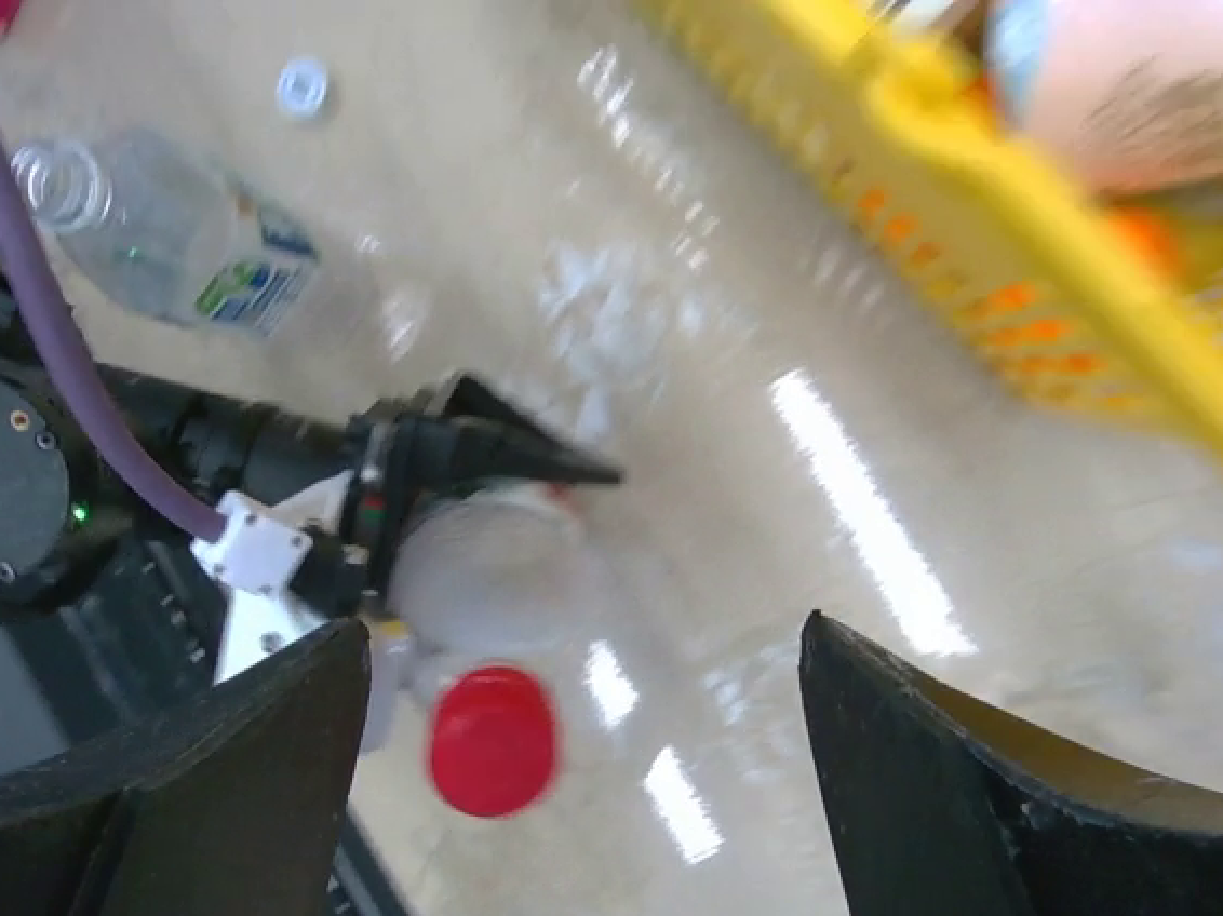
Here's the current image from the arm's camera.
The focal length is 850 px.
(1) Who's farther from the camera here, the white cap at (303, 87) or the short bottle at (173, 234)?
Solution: the white cap
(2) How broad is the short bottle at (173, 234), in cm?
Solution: approx. 6.2 centimetres
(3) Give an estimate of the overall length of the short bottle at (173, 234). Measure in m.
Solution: approx. 0.120 metres
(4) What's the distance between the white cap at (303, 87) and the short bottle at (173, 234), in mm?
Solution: approx. 188 millimetres
